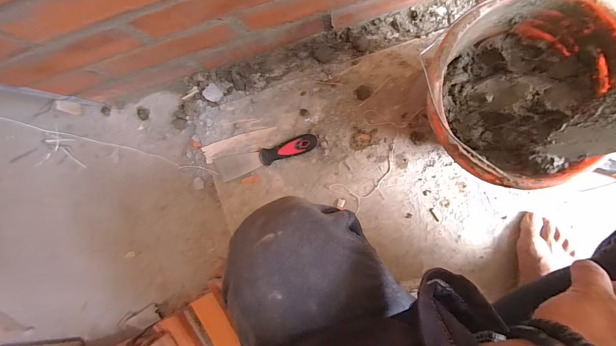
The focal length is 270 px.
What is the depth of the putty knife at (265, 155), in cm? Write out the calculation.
Opposite edges: (216, 171), (317, 143)
Real size parallel to the image plane: about 20.1 cm
Size in pixels = sqrt((317 - 216)^2 + (171 - 143)^2) = 105 px
Distance = focal length * real size / size in pixels = 270 * 20.1 / 105 = 51.7 cm
